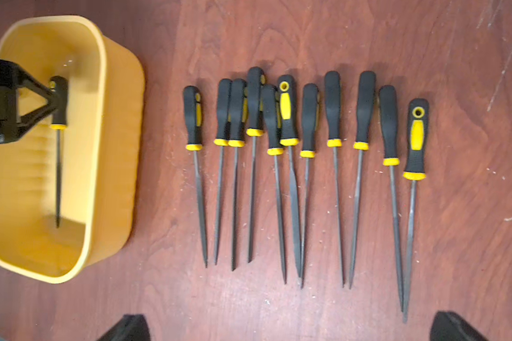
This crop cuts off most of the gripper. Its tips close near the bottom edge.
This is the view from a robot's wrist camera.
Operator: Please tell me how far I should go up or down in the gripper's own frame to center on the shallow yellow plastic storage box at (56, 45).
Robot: 45 mm up
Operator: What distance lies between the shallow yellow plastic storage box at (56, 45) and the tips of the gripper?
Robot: 406 mm
